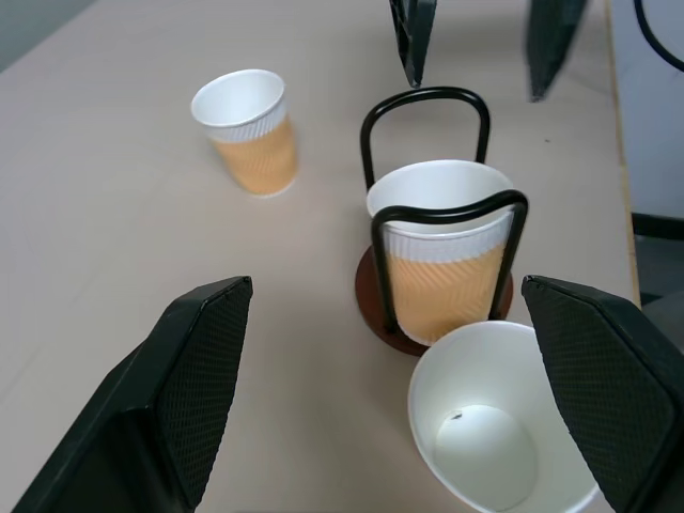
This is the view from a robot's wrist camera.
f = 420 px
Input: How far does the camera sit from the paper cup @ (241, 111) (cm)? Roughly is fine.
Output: 35 centimetres.
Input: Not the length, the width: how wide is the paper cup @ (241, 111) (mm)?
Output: 61 millimetres.
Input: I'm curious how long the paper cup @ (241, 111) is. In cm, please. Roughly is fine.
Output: 10 centimetres.
